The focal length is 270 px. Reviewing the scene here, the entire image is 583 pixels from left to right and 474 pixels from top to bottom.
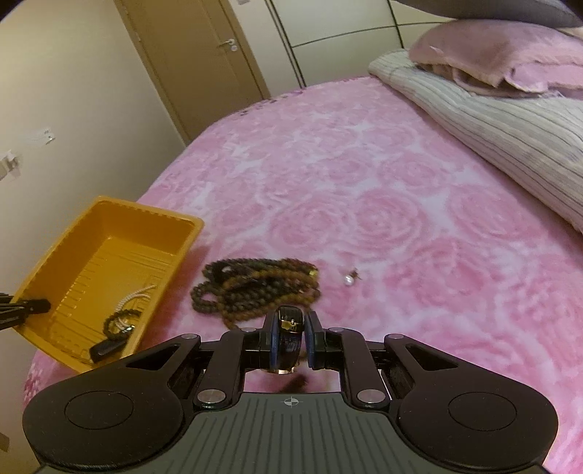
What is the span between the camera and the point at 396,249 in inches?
10.99

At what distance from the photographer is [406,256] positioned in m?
0.266

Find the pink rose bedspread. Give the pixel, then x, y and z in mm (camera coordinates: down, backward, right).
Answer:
[364,204], at (-64, -361, 101)

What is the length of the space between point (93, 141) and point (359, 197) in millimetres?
1749

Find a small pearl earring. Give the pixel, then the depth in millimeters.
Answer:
(350, 278), 270 millimeters

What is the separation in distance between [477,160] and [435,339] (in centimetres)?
32.7

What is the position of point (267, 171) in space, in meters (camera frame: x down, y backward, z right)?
(-0.166, -0.549, -0.048)

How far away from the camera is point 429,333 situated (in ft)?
0.638

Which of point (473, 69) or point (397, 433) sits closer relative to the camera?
point (397, 433)

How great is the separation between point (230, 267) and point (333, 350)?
234mm

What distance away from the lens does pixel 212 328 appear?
0.273 m

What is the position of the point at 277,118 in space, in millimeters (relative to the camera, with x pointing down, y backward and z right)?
(-457, -858, -44)

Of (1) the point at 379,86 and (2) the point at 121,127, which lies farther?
(2) the point at 121,127

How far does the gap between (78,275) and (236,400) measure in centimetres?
41.1

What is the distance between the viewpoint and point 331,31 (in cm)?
157.5

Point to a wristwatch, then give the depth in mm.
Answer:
(288,335), 114 mm

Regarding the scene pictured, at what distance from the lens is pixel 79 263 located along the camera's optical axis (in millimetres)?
326

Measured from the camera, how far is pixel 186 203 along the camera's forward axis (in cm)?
56.2

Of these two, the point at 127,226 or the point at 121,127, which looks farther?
the point at 121,127

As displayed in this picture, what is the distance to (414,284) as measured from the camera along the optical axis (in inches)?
9.30
